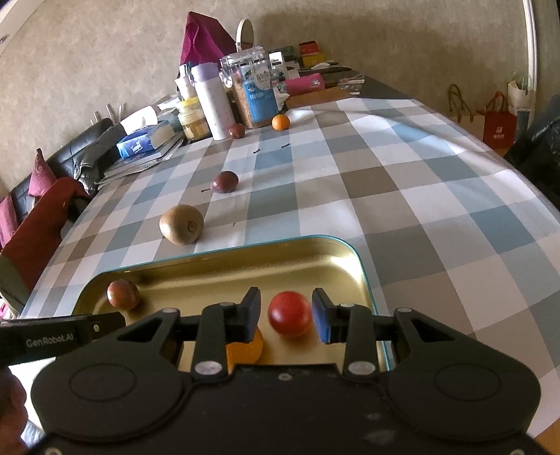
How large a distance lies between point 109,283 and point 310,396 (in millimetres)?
311

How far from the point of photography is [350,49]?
4.474 ft

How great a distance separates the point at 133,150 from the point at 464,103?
7.033 feet

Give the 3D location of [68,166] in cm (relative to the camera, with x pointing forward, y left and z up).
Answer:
(153.4, 179.2, 51.6)

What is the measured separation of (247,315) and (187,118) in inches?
25.80

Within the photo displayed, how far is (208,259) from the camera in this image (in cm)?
24.5

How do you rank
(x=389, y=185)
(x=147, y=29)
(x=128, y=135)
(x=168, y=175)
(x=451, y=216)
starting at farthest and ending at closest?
(x=147, y=29), (x=128, y=135), (x=168, y=175), (x=389, y=185), (x=451, y=216)

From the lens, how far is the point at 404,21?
46.84 inches

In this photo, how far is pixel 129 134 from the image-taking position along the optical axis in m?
0.653

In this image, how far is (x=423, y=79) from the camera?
1.448m

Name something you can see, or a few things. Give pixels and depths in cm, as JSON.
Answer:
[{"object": "red tomato", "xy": [290, 314], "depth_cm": 16.3}, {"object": "red plum", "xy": [122, 294], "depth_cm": 22.8}, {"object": "dark plum", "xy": [224, 182], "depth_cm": 36.9}, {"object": "gold tray", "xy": [361, 278], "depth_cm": 20.2}, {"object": "kiwi", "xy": [181, 225], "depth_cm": 28.6}, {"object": "small orange", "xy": [280, 121], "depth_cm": 52.9}]

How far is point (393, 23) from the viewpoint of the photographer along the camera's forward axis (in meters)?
1.213

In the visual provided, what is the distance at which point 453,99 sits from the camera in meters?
1.506

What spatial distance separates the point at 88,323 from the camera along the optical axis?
0.133 m

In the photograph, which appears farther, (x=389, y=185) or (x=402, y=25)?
(x=402, y=25)

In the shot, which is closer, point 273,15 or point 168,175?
point 168,175

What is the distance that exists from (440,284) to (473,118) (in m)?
2.038

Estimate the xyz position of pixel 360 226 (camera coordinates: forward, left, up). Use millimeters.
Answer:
(273, -79, 4)
